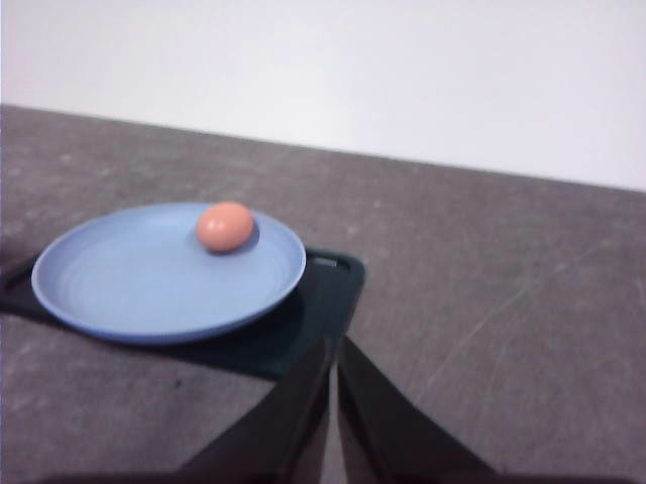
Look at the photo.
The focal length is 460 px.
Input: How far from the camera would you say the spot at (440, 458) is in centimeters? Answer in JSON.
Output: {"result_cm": 6.9}
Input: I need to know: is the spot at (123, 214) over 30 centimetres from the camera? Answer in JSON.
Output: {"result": true}
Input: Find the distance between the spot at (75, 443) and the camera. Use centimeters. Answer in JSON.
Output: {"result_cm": 24.6}
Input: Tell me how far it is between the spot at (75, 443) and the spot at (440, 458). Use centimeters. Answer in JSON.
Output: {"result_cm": 24.7}
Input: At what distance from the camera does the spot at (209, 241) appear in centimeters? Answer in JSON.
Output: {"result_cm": 39.3}
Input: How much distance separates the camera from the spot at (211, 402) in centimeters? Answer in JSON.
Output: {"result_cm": 27.7}
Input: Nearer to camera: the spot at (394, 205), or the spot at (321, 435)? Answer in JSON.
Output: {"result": "spot at (321, 435)"}
